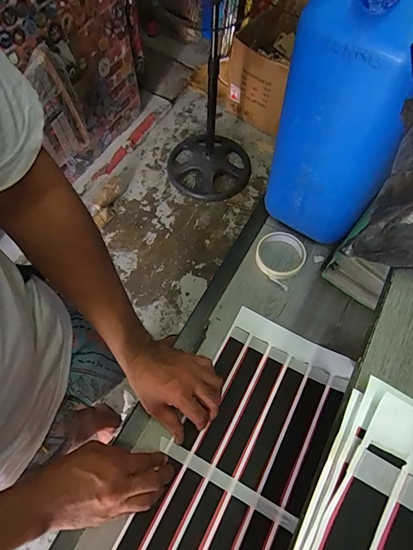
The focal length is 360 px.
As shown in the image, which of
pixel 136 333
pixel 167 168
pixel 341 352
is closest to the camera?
pixel 136 333

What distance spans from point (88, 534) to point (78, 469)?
13.9 cm

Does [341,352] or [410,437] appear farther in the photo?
[341,352]

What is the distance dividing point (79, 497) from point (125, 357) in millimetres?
166

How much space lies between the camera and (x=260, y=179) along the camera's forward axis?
1.84 meters

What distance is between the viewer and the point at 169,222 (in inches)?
66.67

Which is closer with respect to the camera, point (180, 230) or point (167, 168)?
point (180, 230)

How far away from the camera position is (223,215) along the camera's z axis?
5.618 feet

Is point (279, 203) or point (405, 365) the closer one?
point (405, 365)

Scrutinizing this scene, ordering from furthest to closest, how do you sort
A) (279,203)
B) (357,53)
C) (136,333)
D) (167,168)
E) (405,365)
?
1. (167,168)
2. (279,203)
3. (136,333)
4. (357,53)
5. (405,365)

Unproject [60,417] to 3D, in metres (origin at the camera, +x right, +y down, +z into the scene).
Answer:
(-0.219, 0.214, 0.538)

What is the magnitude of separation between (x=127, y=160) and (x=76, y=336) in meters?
1.49

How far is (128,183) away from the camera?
1813 millimetres

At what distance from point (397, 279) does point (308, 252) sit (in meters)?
0.35

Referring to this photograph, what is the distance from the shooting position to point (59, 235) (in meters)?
0.39

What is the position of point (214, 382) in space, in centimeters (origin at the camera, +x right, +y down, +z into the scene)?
(1.2, 15.3, 51.1)

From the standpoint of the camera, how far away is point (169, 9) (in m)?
2.25

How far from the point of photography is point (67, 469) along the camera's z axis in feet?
1.40

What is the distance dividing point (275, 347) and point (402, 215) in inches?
14.09

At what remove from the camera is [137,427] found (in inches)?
22.59

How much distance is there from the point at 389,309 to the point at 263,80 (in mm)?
1763

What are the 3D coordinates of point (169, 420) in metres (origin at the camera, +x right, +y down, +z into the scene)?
(-0.053, 0.210, 0.517)

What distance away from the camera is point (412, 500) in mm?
232
